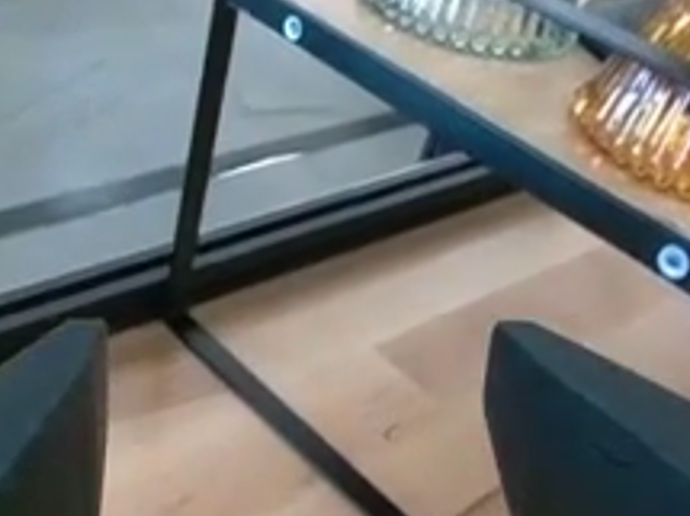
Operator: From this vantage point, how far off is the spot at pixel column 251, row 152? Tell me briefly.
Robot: It's roughly 227.2 centimetres from the lens.
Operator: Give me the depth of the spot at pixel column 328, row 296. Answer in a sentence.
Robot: The camera is 44.4 centimetres from the spot at pixel column 328, row 296.
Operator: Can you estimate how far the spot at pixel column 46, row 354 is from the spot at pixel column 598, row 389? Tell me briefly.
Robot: It comes to 4.8 centimetres.
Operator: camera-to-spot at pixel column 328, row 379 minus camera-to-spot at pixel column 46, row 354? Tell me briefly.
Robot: The gap is 30.8 centimetres.
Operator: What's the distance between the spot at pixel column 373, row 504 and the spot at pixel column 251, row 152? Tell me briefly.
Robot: I'd say 195.5 centimetres.
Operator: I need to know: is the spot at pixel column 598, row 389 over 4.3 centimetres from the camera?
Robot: yes
